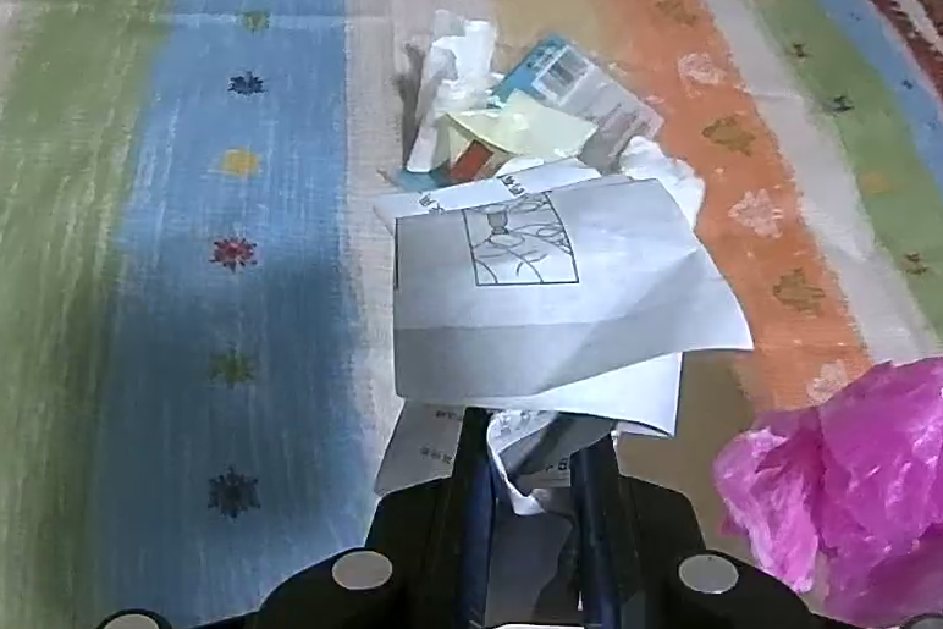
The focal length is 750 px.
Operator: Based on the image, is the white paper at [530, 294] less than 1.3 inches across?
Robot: No.
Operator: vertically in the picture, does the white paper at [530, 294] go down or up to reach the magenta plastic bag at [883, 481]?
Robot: Down.
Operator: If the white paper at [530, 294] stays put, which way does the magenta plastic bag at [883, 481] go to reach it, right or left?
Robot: Left.
